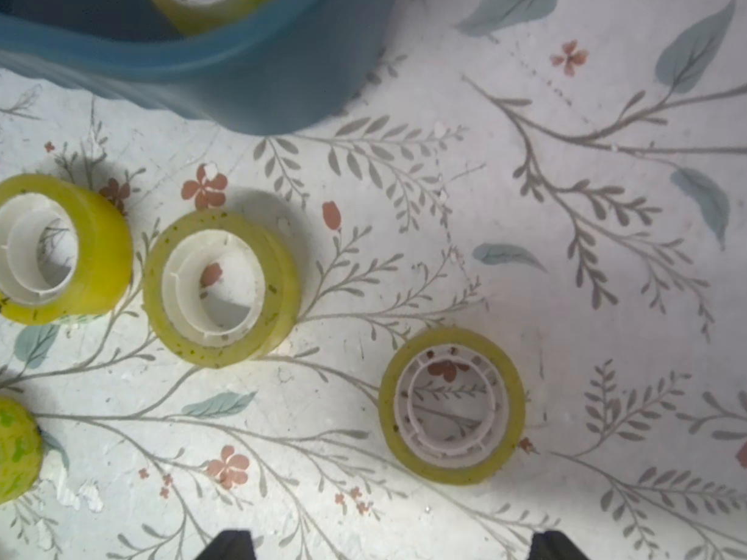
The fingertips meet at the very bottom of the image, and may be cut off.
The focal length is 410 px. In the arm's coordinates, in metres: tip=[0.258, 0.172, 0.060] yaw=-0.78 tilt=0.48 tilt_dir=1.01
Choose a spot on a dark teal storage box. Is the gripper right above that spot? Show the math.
Dark teal storage box: at (262, 75)
Where the gripper would land: (408, 477)
Offset right in the picture ≈ -0.029 m
Offset up in the picture ≈ 0.102 m
Picture right, in the arm's axes = (cos(yaw), sin(yaw)) = (cos(-0.78), sin(-0.78)) = (0.711, -0.703)
Picture up, in the arm's axes = (-sin(yaw), cos(yaw)) = (0.703, 0.711)
Move = offset right × picture right + offset up × picture up = -0.029 × (0.711, -0.703) + 0.102 × (0.703, 0.711) = (0.051, 0.093) m
Goal = tip + move = (0.258, 0.172) + (0.051, 0.093) = (0.309, 0.265) m
Distance to move = √(0.051² + 0.093²) = 0.106 m
Lined up (within 0.02 m)? 0.106 ≥ 0.02, so no
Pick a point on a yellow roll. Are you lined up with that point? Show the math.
Yellow roll: at (50, 235)
Where the gripper would land: (408, 477)
Offset right in the picture ≈ -0.139 m
Offset up in the picture ≈ 0.082 m
Picture right, in the arm's axes = (cos(yaw), sin(yaw)) = (cos(-0.78), sin(-0.78)) = (0.711, -0.703)
Picture up, in the arm's axes = (-sin(yaw), cos(yaw)) = (0.703, 0.711)
Move = offset right × picture right + offset up × picture up = -0.139 × (0.711, -0.703) + 0.082 × (0.703, 0.711) = (-0.041, 0.156) m
Goal = tip + move = (0.258, 0.172) + (-0.041, 0.156) = (0.217, 0.328) m
Distance to move = √((-0.041)² + 0.156²) = 0.161 m
Lined up (within 0.02 m)? 0.161 ≥ 0.02, so no
